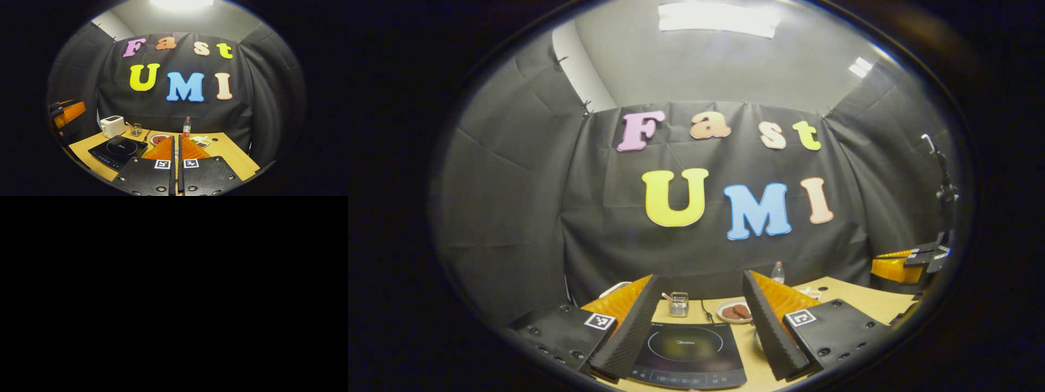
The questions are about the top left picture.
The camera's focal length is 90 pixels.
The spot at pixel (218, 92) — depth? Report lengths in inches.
29.5 in
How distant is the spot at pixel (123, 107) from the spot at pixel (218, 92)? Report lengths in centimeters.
97.3 cm
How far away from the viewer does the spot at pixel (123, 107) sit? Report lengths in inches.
32.0 in
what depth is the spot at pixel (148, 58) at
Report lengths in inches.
32.0 in
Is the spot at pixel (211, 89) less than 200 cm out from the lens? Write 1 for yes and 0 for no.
1
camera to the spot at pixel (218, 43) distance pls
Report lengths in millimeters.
764 mm
